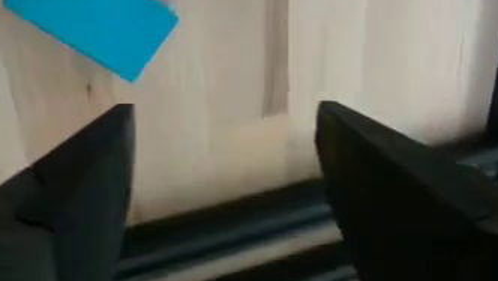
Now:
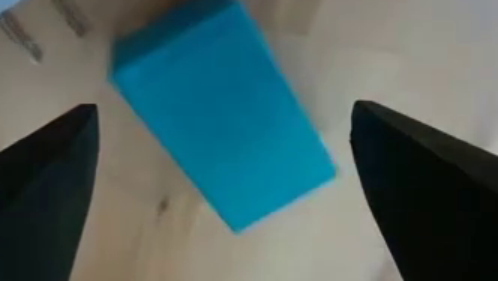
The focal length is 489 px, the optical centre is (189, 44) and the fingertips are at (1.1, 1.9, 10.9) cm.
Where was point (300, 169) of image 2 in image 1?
[154, 24]
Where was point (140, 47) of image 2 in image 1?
out of view
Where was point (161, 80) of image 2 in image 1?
out of view
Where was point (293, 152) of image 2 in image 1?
[144, 15]
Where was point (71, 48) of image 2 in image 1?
out of view
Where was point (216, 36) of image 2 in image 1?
out of view
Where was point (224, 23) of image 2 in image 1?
out of view
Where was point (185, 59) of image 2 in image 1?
out of view
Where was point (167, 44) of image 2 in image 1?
out of view
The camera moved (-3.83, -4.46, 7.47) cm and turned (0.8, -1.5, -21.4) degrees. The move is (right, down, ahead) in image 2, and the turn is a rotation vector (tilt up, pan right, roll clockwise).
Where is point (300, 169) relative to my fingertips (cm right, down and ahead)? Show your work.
In image 1: (154, 24)
Lens distortion: small
Without the rotation = (154, 24) rotated by (-0.8, 1.5, 21.4) degrees = (175, 22)
Disparity in y = 22 - 169 = -147 px
Pixels from centre = 22 - 44 = -22 px
Depth = (focal length × move down - pixels from centre × move ahead) / disparity = (489 × (-4.46) - (-22) × 7.47) / (-147) = (-2180.94 - (-164.34)) / (-147) = -2016.6 / (-147) = 13.7 cm
Right of the camera = (x - centre x) × depth / focal length = (300 - 189) × 13.7 / 489 = 3.1 cm
Down from the camera = (y - centre y) × depth / focal length = (169 - 44) × 13.7 / 489 = 3.5 cm
From the fingertips = (right, down, depth) - fingertips = (3.1, 3.5, 13.7) - (1.1, 1.9, 10.9) = (2.0, 1.6, 2.8) cm
Would closing now pinch that exact spot? no
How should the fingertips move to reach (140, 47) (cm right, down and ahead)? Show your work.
In image 1: out of view, so can't triangulate
Depth ≈ 11.7 cm
Right of the camera = (x - centre x) × depth / focal length = (140 - 189) × 11.7 / 489 = -1.2 cm
Down from the camera = (y - centre y) × depth / focal length = (47 - 44) × 11.7 / 489 = 0.1 cm
From the fingertips = (right, down, depth) - fingertips = (-1.2, 0.1, 11.7) - (1.1, 1.9, 10.9) = (-2.3, -1.8, 0.8) cm
Would closing now pinch that exact spot? maybe
